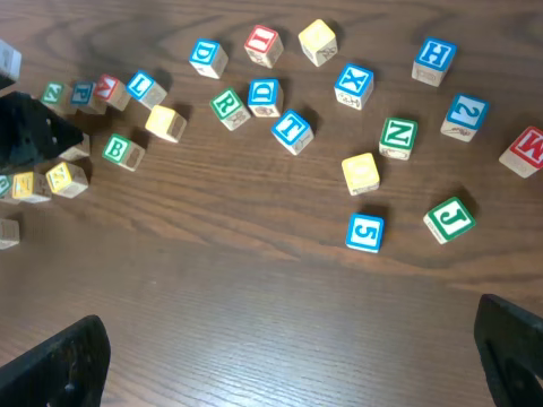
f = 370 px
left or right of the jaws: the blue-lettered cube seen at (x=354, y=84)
Right.
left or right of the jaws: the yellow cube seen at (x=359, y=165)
Right.
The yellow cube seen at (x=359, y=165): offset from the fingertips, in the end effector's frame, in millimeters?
Right by 74 mm, down by 43 mm, forward by 263 mm.
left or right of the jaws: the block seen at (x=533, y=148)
Right.
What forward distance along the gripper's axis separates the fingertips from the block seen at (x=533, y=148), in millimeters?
239 mm.
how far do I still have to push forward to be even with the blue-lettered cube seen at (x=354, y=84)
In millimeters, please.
314 mm.
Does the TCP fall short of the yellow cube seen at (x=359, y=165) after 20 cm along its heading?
Yes.
